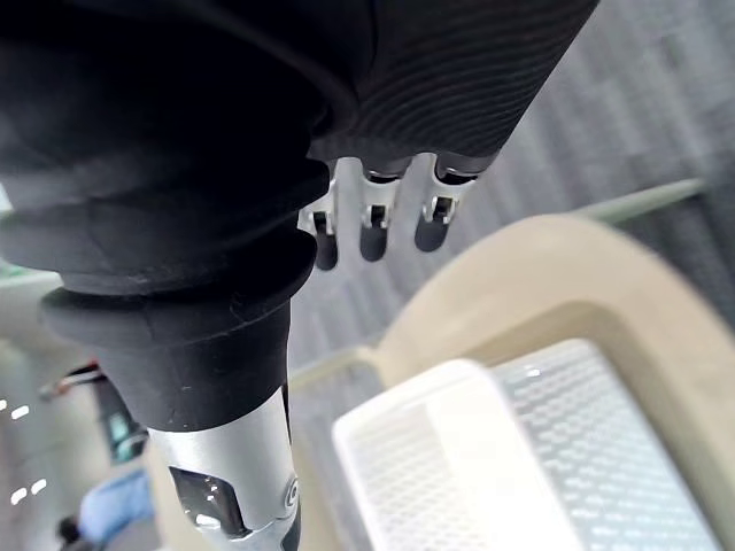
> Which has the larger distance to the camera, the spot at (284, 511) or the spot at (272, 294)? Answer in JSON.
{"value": "spot at (284, 511)"}
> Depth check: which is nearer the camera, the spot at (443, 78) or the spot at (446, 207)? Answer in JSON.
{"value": "spot at (443, 78)"}
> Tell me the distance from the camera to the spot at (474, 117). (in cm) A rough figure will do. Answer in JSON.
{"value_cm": 8}
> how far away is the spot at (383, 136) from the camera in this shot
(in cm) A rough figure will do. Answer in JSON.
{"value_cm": 8}
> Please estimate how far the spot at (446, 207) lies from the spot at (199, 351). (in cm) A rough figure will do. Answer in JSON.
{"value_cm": 13}
